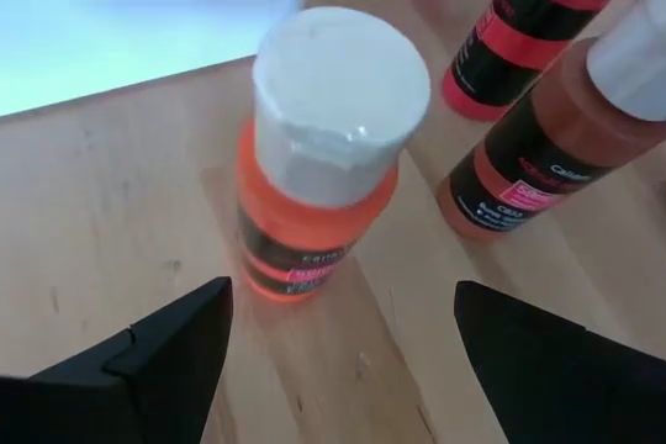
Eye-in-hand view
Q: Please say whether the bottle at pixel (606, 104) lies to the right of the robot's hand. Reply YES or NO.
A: YES
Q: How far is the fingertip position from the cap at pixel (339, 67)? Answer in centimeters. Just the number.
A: 6.7
